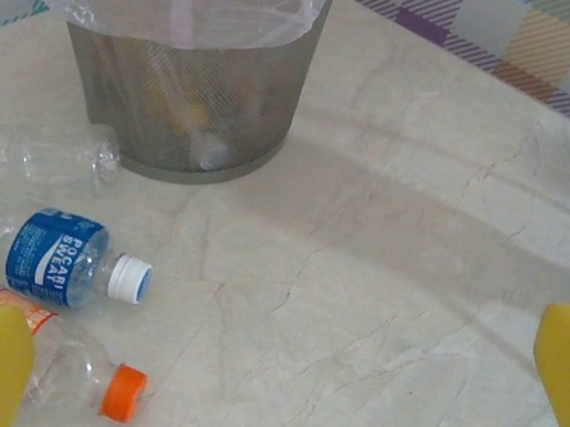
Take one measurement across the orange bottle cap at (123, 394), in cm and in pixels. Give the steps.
Actual size: about 2.0 cm
Opposite edges: (108, 387), (137, 400)
Size in the image = sqrt((137 - 108)^2 + (400 - 387)^2) = 32 px
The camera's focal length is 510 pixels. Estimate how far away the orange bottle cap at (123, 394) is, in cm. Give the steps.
Depth = focal length * actual size / size in the image = 510 * 2.0 / 32 = 31.9 cm
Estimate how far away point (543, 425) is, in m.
0.368
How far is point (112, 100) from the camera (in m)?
0.420
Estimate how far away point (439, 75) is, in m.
0.667
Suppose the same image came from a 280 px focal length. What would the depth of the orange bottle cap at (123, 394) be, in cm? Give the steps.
Depth = focal length * actual size / size in the image = 280 * 2.0 / 32 = 17.5 cm
